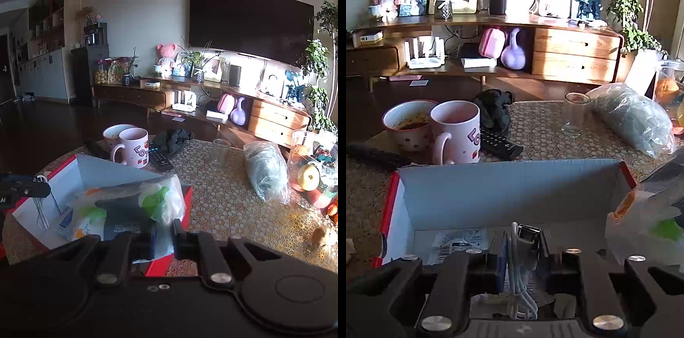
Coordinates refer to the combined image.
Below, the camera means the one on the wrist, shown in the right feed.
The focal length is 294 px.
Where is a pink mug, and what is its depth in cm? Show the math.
Pixel: (457, 132)
Edge pixels: (433, 133), (480, 131)
Span in the image = √((480 − 433)² + (133 − 131)²) = 47 px
Real span ≈ 7.7 cm
Depth = focal length × real span / span in the image = 294 × 7.7 / 47 = 48.2 cm
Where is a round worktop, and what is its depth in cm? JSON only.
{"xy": [557, 137], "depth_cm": 59.6}
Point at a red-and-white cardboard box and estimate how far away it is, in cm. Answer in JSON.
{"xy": [510, 192], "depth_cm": 36.7}
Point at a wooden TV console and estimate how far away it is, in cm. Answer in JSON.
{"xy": [577, 53], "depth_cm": 163.4}
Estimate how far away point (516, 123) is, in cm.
63.2
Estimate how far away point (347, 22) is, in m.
1.735
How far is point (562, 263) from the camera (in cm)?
9.5
